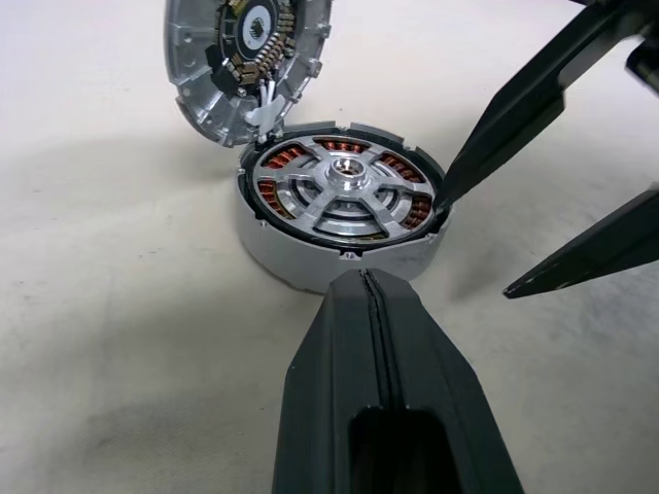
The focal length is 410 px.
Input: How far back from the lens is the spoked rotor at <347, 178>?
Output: 17.5 cm
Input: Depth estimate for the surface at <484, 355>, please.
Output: 14.9 cm
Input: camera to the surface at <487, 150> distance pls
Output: 14.6 cm
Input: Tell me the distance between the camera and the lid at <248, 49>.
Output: 15.8 cm
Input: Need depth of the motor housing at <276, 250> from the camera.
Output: 15.4 cm
